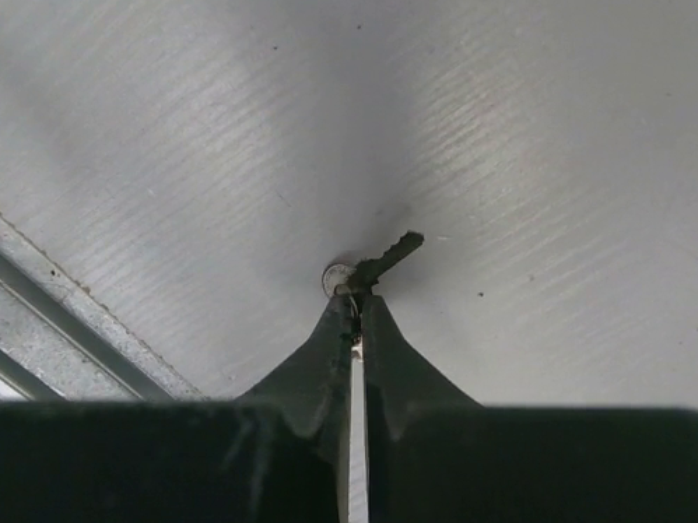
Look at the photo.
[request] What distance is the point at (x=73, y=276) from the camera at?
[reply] 6.1 inches
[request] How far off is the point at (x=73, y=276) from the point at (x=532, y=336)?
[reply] 5.3 inches
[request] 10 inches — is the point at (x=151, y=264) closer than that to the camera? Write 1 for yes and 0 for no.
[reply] 1
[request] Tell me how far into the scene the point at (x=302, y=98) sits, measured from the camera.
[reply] 5.0 inches
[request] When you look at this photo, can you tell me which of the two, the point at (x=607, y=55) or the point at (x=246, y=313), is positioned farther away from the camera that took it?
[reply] the point at (x=246, y=313)
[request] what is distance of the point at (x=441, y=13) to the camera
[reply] 4.6 inches
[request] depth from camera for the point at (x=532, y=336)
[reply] 6.4 inches
